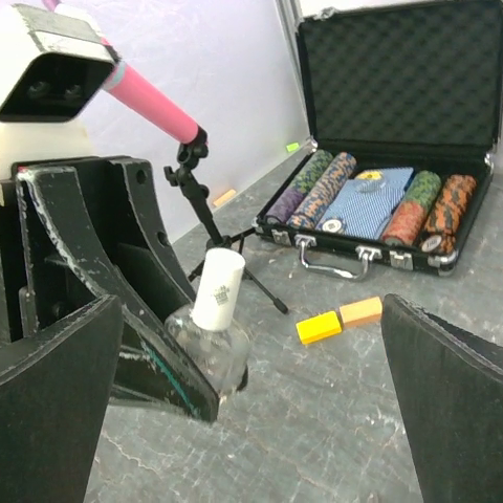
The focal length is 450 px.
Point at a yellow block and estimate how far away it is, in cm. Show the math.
Position in the image: (319, 327)
Edge pixels: (299, 334), (339, 320)
Size in the image = √((339 − 299)² + (334 − 320)²) = 42 px
Physical size ≈ 5.0 cm
Distance = focal length × physical size / size in the image = 450 × 5.0 / 42 = 53.6 cm
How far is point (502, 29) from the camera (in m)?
0.544
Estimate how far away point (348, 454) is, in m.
0.440
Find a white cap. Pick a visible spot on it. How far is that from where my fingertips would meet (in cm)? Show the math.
Where the fingertips would meet: at (251, 304), depth ≈ 15.0 cm
White cap: at (223, 264), depth ≈ 17.9 cm
Ahead = object depth − fingertip depth = 17.9 − 15.0 = 2.9 cm
Right of the fingertips ≈ -1.1 cm
Down from the fingertips ≈ -1.2 cm
Straight-line distance = √(ahead² + right² + down²) = √(2.9² + (-1.1)² + (-1.2)²) = 3.3 cm
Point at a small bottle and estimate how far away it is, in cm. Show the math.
Position in the image: (211, 335)
Edge pixels: (166, 327), (236, 321)
Size in the image = √((236 − 166)² + (327 − 321)²) = 70 px
Physical size ≈ 3.1 cm
Distance = focal length × physical size / size in the image = 450 × 3.1 / 70 = 19.9 cm
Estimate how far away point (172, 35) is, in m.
0.720
